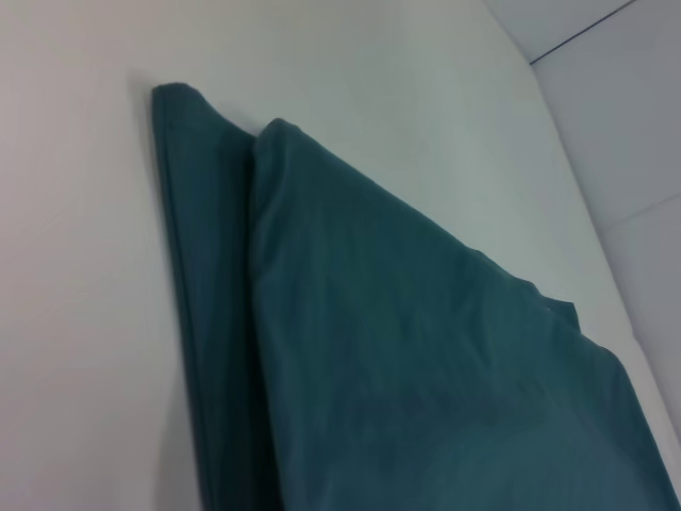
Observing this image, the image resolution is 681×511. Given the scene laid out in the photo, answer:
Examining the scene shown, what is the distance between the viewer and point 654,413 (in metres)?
0.824

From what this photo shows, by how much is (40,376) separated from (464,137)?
1.794 ft

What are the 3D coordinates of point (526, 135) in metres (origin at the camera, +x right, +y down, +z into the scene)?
(0.275, -0.178, 0.930)

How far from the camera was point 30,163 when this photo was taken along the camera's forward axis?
221 millimetres

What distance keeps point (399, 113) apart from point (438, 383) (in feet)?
0.904

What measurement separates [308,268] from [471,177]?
37.1 cm

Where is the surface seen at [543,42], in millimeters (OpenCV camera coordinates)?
(391, -406, 1218)

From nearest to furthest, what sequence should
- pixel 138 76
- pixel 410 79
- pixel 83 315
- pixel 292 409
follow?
pixel 83 315 → pixel 292 409 → pixel 138 76 → pixel 410 79

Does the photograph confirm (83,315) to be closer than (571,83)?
Yes

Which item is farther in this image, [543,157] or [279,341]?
[543,157]

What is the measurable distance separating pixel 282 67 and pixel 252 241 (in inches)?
6.40

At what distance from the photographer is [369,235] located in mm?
355

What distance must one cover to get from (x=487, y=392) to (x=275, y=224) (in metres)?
0.172

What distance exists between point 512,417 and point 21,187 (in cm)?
29.4

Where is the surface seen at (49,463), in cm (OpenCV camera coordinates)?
(-7.9, 5.7, 18.2)

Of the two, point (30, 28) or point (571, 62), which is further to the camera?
point (571, 62)

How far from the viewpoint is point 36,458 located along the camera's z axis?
0.588ft

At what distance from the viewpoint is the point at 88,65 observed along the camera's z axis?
26.5 centimetres

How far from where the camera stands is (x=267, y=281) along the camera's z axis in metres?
0.272

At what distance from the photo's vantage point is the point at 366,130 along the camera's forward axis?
46.7 centimetres

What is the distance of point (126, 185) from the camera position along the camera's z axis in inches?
9.93

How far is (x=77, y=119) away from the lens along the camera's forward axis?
9.72 inches

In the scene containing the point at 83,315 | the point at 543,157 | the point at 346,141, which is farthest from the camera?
the point at 543,157
